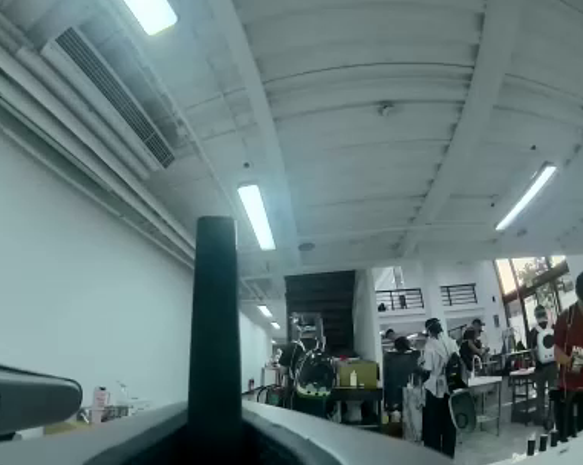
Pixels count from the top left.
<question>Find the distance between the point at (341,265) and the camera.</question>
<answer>Looks like 369.7 cm.</answer>
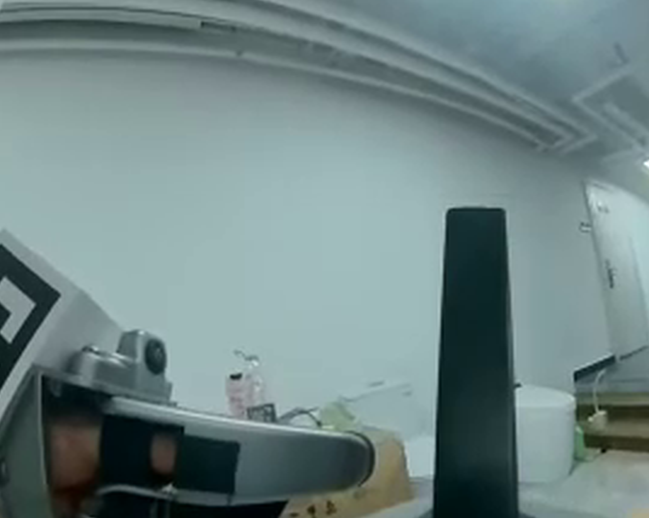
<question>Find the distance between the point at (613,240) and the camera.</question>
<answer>Looks like 318.0 cm.</answer>
